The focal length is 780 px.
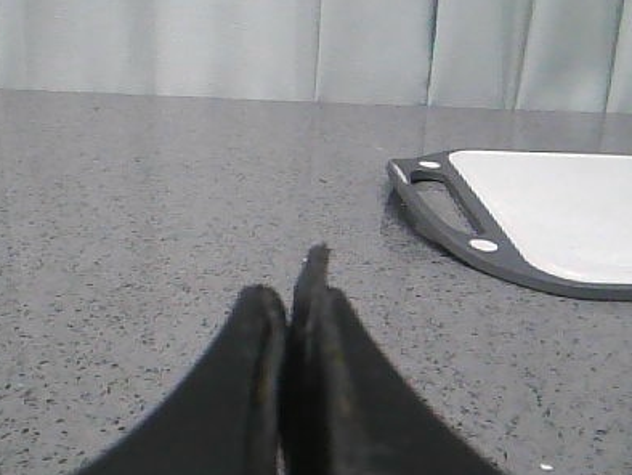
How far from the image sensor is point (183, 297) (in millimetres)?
379

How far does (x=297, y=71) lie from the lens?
2.540 feet

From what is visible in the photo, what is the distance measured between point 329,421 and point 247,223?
38.4cm

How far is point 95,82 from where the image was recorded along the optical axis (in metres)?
0.766

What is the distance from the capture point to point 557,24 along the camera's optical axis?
779 millimetres

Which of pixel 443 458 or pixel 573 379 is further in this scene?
pixel 573 379

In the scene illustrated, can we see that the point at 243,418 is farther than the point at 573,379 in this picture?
No

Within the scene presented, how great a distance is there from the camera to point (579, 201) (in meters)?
0.527

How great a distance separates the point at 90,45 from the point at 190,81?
0.101 meters

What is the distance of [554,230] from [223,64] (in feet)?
1.343

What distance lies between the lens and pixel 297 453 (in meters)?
0.106

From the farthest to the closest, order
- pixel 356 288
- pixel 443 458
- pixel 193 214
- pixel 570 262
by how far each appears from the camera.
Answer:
1. pixel 193 214
2. pixel 570 262
3. pixel 356 288
4. pixel 443 458

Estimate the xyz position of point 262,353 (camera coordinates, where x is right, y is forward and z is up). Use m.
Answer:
(-0.007, 0.102, -0.015)

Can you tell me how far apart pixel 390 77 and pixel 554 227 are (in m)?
0.348

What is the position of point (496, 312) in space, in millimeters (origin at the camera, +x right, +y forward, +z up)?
(86, 384, -35)

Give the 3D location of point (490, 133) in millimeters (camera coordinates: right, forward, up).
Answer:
(157, 707, 93)

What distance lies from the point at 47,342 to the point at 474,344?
0.600 ft

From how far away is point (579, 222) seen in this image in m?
0.488

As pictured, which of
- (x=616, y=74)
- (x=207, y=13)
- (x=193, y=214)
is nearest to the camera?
(x=193, y=214)

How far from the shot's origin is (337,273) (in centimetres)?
41.3

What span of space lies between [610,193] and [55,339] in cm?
38.2

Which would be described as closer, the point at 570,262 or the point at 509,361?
the point at 509,361

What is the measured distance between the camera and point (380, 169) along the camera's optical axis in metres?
0.586
